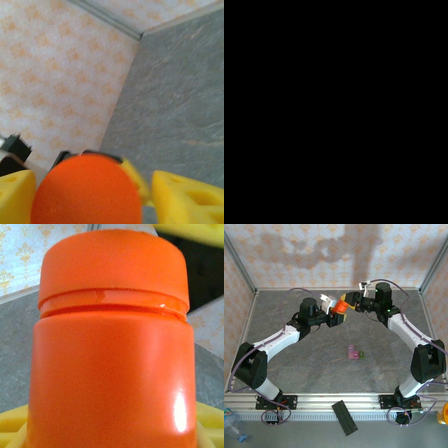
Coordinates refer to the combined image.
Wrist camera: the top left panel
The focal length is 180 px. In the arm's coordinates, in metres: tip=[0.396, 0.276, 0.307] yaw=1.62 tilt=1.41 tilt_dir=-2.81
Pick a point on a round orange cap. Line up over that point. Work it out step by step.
Round orange cap: at (88, 191)
Going straight down, the gripper lands at: (94, 178)
Offset right in the image ~ 0.006 m, after correcting for the viewing angle (in raw pixels, the point is left of the landing spot)
Offset up in the image ~ -0.010 m
Image right, in the arm's axes = (cos(yaw), sin(yaw)) = (cos(1.62), sin(1.62)) = (-0.049, 0.999)
Image up, in the arm's axes = (-sin(yaw), cos(yaw)) = (-0.999, -0.049)
Move = offset right * image right + offset up * image up = 0.006 * (-0.049, 0.999) + (-0.010) * (-0.999, -0.049) = (0.010, 0.006) m
New position = tip + move = (0.396, 0.276) + (0.010, 0.006) = (0.406, 0.282) m
Distance to move = sqrt(0.010**2 + 0.006**2) = 0.012 m
Already lined up (within 0.02 m)? 0.012 < 0.02, so yes
